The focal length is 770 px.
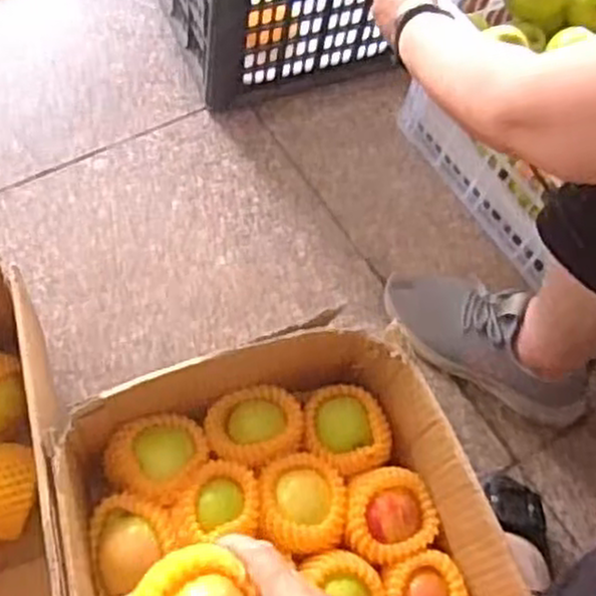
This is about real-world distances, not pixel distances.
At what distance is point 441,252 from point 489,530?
0.43 m

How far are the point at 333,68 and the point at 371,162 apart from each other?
17.0 centimetres

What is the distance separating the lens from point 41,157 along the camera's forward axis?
1013mm

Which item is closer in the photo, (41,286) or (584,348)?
(584,348)

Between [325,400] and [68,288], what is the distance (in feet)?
1.20

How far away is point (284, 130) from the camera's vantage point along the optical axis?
3.535 feet

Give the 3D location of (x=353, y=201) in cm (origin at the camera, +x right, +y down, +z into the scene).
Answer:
(7.5, -13.4, 104.9)

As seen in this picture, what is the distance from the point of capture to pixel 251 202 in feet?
3.33

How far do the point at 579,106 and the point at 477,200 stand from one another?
495 millimetres

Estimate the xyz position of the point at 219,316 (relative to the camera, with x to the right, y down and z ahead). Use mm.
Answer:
(-97, 20, 946)

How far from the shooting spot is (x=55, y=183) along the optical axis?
3.274 ft

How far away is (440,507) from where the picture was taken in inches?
29.09

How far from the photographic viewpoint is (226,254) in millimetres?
980

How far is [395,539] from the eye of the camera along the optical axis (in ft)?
2.37

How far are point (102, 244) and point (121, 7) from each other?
1.407 ft

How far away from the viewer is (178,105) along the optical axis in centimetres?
107.0

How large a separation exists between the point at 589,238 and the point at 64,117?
2.314 ft

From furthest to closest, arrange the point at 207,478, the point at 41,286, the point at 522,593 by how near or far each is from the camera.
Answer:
the point at 41,286
the point at 207,478
the point at 522,593

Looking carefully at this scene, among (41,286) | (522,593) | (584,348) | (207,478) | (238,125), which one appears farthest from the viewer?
(238,125)

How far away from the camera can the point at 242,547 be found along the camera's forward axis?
1.594ft

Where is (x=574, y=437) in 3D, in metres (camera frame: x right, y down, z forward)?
(0.313, 0.154, 0.938)

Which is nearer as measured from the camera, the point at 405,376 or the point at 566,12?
the point at 405,376

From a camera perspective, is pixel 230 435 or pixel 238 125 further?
pixel 238 125
